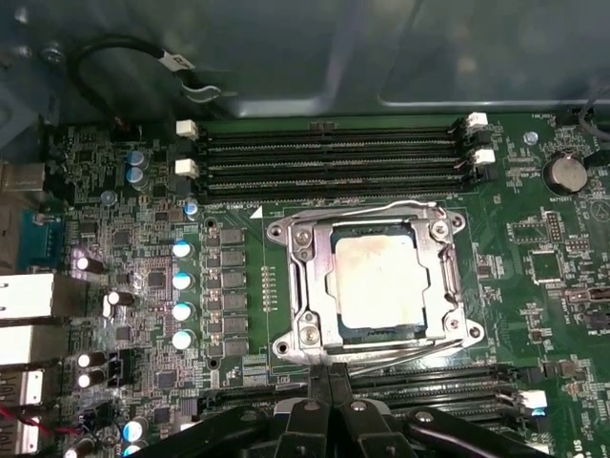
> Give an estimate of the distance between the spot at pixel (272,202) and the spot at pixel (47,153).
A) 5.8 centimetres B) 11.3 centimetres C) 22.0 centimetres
B)
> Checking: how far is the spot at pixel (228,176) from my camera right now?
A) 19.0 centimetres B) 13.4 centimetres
A)
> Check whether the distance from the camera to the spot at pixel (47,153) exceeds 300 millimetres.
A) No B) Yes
A)
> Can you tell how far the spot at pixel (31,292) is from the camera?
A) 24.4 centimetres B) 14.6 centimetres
B)
